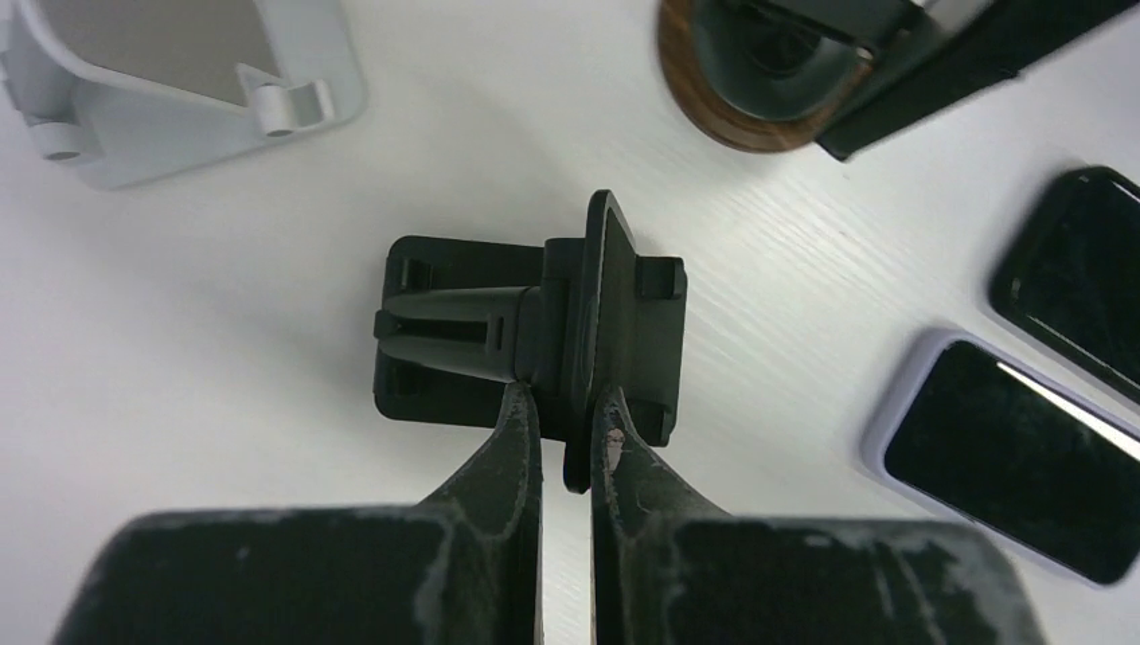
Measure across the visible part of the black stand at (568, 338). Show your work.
Physical size ≈ 10.3 cm
Opposite edges: (375, 323), (681, 348)
Size in the image = √((681 - 375)² + (348 - 323)²) = 307 px
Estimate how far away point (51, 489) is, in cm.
23.4
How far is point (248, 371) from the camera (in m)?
0.235
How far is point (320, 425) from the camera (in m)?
0.241
